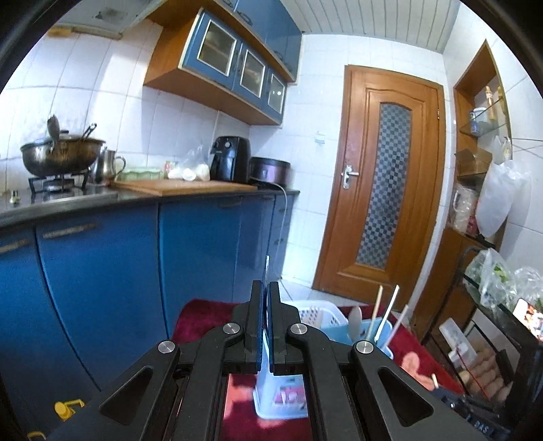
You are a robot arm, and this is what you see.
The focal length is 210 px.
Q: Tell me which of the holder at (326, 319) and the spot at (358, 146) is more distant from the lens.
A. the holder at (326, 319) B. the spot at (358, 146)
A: B
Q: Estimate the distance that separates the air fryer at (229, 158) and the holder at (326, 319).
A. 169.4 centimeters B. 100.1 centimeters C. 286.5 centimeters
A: B
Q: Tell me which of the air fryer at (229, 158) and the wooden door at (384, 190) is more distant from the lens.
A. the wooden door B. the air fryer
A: A
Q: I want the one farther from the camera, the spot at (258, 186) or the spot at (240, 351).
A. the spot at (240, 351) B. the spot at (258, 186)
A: B
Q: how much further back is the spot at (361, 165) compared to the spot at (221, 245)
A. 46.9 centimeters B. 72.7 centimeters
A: A
